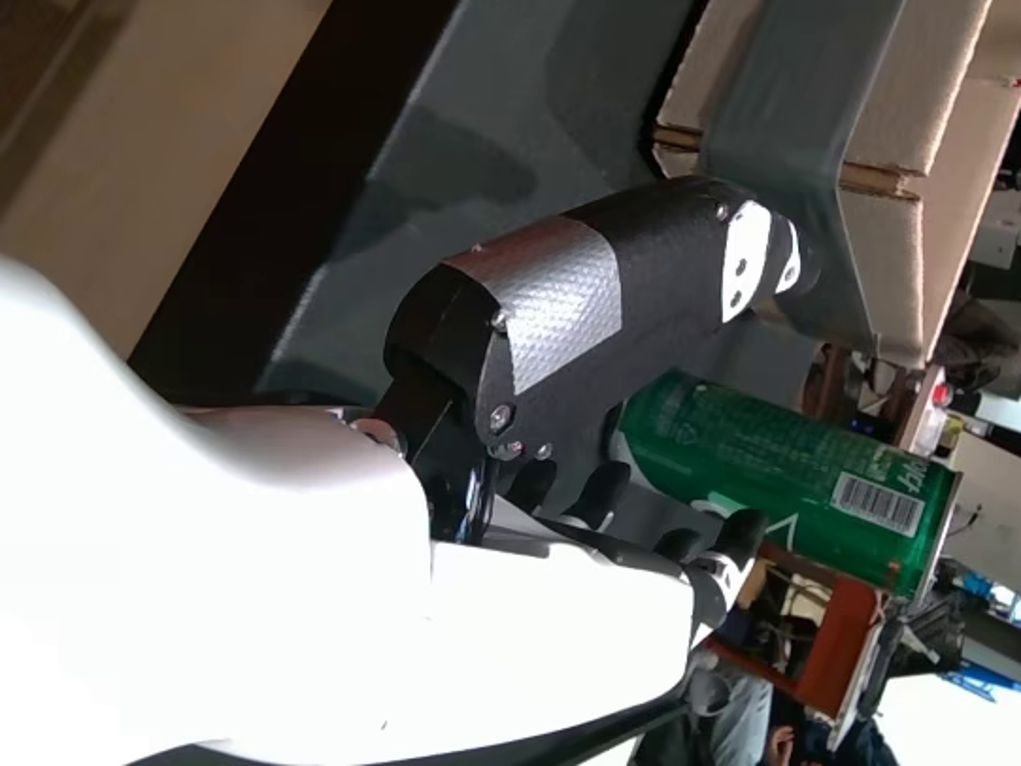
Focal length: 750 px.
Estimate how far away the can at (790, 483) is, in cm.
26.8
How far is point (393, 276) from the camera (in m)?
0.18
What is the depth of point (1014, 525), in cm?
184.8
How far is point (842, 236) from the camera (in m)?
0.26
